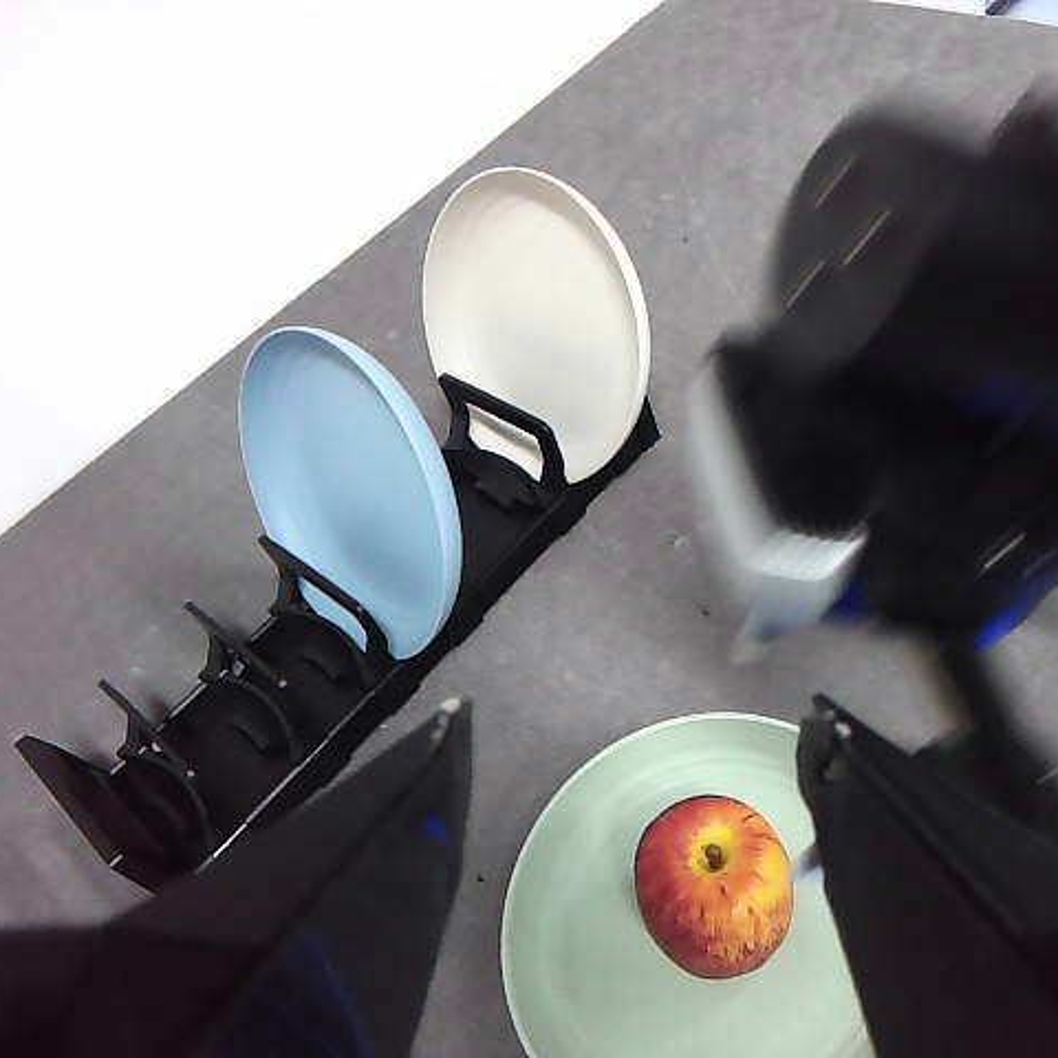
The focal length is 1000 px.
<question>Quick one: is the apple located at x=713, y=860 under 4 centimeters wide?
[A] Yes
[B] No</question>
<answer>[B] No</answer>
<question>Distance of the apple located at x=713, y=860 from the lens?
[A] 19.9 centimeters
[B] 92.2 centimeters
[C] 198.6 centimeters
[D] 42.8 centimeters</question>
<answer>[D] 42.8 centimeters</answer>
